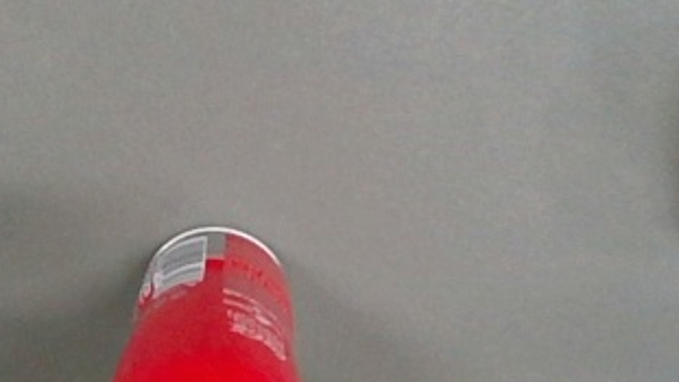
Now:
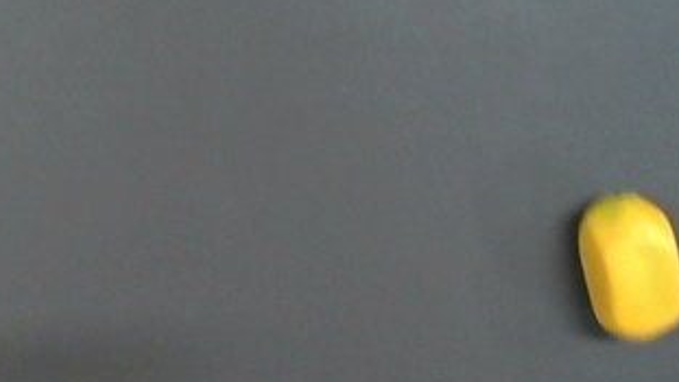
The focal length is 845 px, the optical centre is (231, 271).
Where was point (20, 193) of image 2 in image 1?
out of view
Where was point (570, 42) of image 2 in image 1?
out of view
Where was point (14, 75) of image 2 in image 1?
out of view
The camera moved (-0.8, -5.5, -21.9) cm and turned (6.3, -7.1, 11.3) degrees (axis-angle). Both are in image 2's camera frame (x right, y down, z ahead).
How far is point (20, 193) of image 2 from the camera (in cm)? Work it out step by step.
Same point in image 1: out of view, so can't triangulate
Estimated depth ~ 50.1 cm
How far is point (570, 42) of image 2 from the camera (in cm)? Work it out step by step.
Same point in image 1: out of view, so can't triangulate
Estimated depth ~ 46.5 cm
